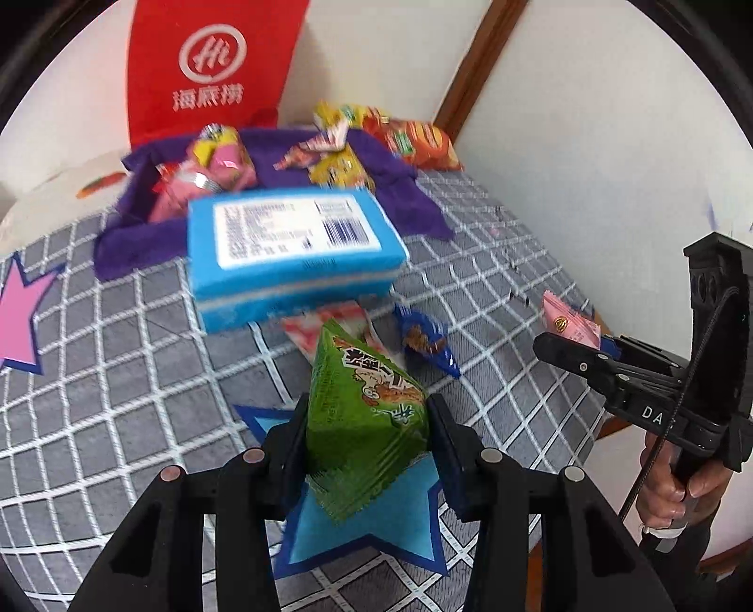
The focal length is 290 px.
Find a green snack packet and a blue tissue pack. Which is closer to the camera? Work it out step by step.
Green snack packet: at (367, 430), depth ≈ 8.3 cm
Blue tissue pack: at (268, 253), depth ≈ 16.9 cm
Compare the depths: 8.3 < 16.9
Closer to the camera: green snack packet
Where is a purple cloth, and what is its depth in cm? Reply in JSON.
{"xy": [132, 243], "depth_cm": 17.0}
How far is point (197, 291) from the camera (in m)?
0.147
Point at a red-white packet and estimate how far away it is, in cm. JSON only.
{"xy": [563, 321], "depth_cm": 15.6}
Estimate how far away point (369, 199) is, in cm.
23.3
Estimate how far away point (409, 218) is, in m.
0.305
